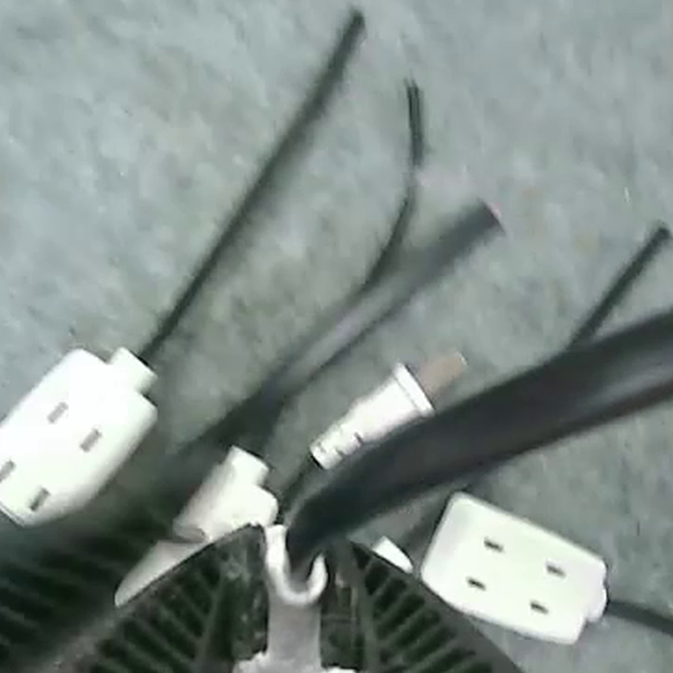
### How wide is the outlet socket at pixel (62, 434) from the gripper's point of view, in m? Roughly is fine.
Probably around 0.03 m.

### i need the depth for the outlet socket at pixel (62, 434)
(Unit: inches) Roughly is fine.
9 in.

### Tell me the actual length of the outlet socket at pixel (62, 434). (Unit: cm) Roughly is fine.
6 cm.

